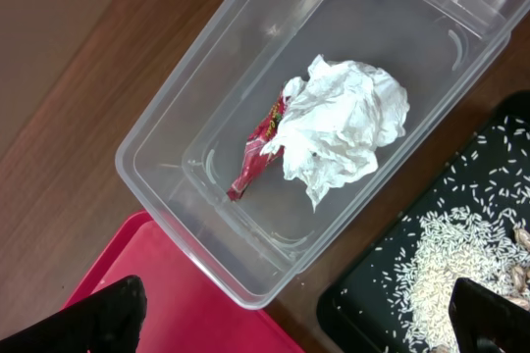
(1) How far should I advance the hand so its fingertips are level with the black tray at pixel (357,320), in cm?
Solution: 15.4 cm.
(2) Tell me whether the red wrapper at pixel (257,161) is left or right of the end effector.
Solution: Left.
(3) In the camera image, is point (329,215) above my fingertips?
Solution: Yep.
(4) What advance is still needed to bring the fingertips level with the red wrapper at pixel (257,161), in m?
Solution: 0.233 m.
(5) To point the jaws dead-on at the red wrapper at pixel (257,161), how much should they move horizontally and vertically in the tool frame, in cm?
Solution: Left: 4.2 cm and down: 5.2 cm.
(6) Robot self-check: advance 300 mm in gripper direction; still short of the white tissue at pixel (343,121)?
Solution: Nope.
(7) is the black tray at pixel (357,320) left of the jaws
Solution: Nope.
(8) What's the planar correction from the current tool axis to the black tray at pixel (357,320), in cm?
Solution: Right: 5.9 cm and down: 18.9 cm.
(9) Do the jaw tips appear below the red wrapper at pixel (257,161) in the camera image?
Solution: Yep.
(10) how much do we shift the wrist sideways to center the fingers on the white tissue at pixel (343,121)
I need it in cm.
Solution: Right: 4.0 cm.
